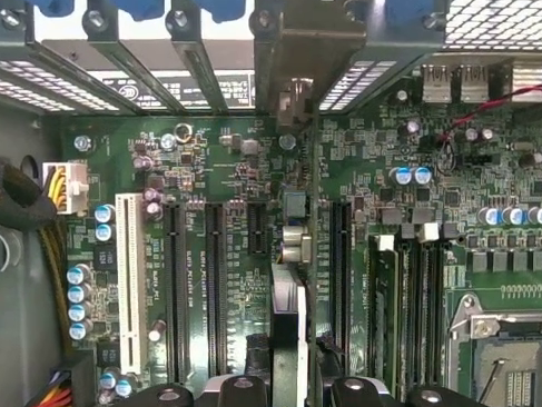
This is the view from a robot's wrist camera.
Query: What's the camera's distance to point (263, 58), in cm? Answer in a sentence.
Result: Looking through the camera, point (263, 58) is about 12.6 cm away.
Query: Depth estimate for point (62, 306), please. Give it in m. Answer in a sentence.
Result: Measured from the camera, point (62, 306) is 0.215 m away.
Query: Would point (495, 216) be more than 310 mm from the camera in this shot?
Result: no
